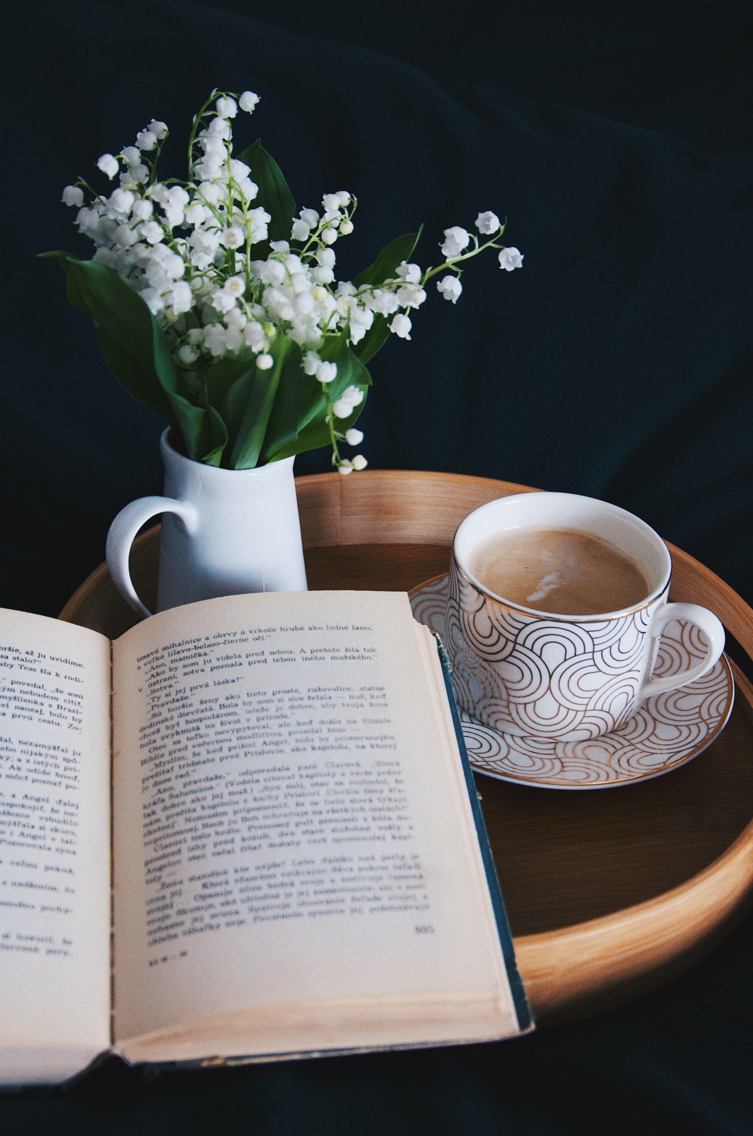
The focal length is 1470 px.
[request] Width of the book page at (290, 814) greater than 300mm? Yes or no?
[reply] no
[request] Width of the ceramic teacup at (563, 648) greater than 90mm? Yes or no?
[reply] yes
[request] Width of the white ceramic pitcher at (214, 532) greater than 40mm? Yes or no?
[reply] yes
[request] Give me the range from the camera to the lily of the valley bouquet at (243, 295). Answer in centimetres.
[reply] 64.1cm
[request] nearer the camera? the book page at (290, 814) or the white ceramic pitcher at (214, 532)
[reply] the book page
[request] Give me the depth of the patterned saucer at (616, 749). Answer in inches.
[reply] 26.9in
